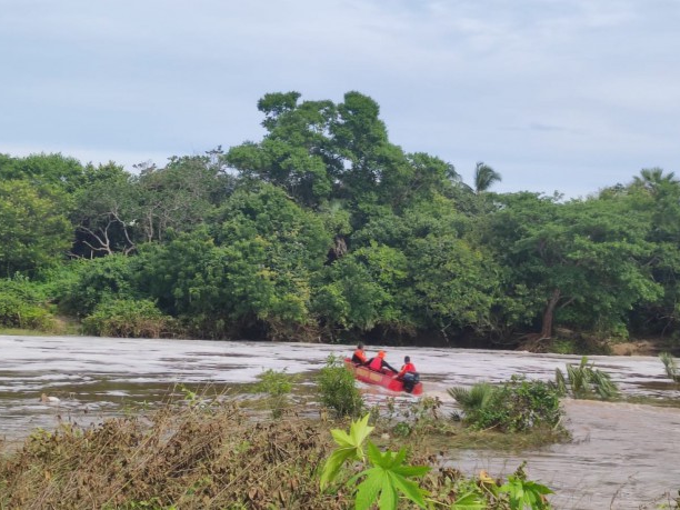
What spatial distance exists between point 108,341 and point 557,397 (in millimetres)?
24496

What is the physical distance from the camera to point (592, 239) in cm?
4424

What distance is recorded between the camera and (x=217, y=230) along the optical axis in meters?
43.9

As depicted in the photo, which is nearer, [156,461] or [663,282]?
[156,461]

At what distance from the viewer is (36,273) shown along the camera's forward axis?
45.0m

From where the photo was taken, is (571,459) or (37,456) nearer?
(37,456)

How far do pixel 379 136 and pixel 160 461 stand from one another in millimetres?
45787

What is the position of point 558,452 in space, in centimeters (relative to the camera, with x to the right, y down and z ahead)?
(326, 295, 1396)

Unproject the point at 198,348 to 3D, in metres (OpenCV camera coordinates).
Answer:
(-5.22, 3.44, 34.95)

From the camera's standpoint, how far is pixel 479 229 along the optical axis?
47.6 m

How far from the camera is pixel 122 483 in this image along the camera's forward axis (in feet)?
19.1

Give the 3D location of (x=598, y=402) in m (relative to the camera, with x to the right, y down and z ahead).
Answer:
(5.64, 3.23, 20.40)

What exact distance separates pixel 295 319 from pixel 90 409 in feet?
88.2

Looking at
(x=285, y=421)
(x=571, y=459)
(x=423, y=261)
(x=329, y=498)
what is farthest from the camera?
(x=423, y=261)

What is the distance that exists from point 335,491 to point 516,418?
10.2 m

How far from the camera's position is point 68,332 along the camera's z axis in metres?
41.5

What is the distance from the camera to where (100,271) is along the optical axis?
42.3 metres

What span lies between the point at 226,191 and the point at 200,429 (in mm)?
46197

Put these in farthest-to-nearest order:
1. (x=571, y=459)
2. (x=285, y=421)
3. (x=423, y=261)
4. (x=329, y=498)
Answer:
(x=423, y=261), (x=571, y=459), (x=285, y=421), (x=329, y=498)

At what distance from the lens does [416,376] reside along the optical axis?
803 inches

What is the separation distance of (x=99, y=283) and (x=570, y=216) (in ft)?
72.2

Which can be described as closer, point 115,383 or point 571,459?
point 571,459

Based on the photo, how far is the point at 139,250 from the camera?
44850 millimetres
